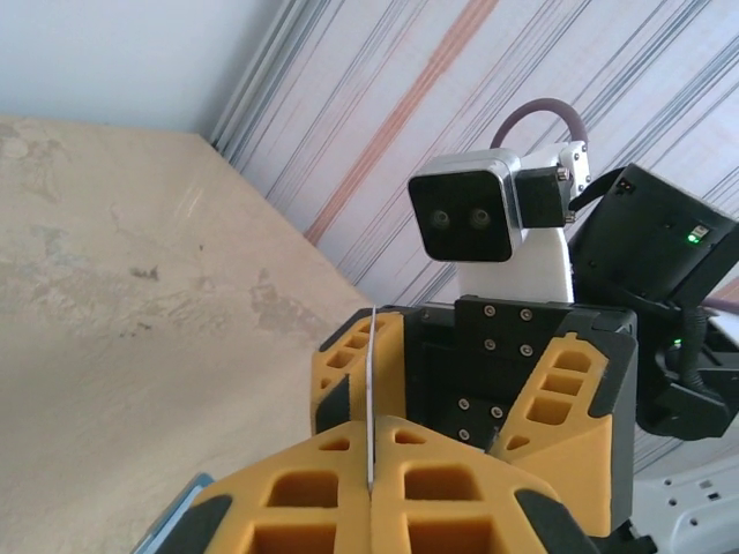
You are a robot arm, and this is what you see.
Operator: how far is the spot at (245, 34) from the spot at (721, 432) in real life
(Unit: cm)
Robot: 85 cm
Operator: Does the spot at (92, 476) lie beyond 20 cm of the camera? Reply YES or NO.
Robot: YES
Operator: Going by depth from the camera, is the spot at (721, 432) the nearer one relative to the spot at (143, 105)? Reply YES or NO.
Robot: YES
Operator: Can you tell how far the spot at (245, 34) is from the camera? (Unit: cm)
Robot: 79 cm
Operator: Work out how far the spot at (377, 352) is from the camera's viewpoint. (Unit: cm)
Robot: 18 cm
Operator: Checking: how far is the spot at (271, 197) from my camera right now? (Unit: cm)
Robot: 85 cm
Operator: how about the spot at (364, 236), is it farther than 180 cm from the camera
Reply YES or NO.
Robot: NO
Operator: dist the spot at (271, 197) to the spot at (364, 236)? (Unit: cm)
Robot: 20 cm
